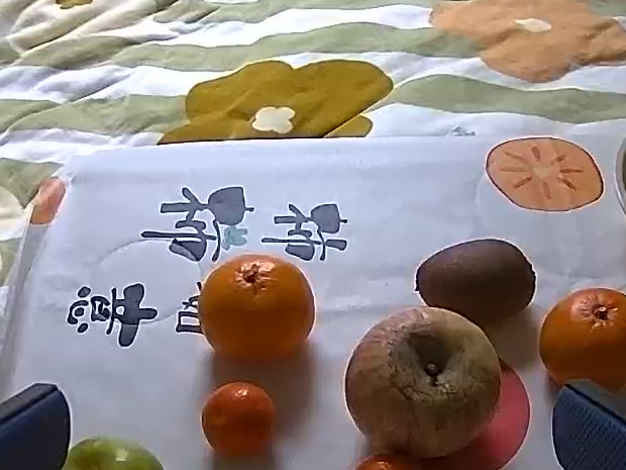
Were the kiwi exchanged with an item placed at the very middle of the picture, in which direction, left or right, would the kiwi be carried?
left
Between saying the kiwi is on the photo's right and saying it is on the photo's left, which is the mistake, the first or the second?
the second
